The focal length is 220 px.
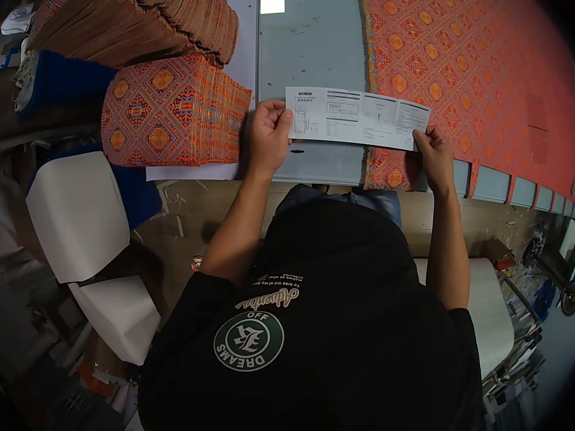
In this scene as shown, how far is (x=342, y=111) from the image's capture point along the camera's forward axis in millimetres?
364

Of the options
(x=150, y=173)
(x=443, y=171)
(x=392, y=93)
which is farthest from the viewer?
(x=150, y=173)

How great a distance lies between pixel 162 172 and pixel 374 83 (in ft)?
1.779

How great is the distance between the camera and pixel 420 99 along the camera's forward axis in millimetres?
358

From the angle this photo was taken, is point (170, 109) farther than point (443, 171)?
No

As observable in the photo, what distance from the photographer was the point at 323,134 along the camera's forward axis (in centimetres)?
38.0

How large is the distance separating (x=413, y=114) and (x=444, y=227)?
220 mm

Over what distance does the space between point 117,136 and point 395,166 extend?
52.9 cm

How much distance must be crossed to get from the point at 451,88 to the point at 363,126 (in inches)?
10.39

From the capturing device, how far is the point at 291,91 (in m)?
0.341

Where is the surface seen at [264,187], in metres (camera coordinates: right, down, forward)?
(-0.041, -0.051, 0.399)

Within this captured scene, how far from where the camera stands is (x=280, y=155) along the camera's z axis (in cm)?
38.4

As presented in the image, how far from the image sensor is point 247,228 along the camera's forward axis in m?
0.390

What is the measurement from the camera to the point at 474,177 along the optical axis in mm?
386

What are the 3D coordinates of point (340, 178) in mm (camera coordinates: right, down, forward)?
(112, -77, 454)

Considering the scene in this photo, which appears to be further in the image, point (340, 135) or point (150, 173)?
point (150, 173)

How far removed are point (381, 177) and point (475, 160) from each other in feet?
0.895

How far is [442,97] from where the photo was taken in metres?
0.345

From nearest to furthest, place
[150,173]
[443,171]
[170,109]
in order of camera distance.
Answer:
[170,109] < [443,171] < [150,173]

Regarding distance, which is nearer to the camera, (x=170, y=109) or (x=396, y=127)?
(x=170, y=109)

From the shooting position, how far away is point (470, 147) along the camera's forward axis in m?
0.366

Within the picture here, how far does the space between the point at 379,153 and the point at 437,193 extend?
0.471 ft

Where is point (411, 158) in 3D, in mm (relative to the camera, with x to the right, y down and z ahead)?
(269, -120, 412)
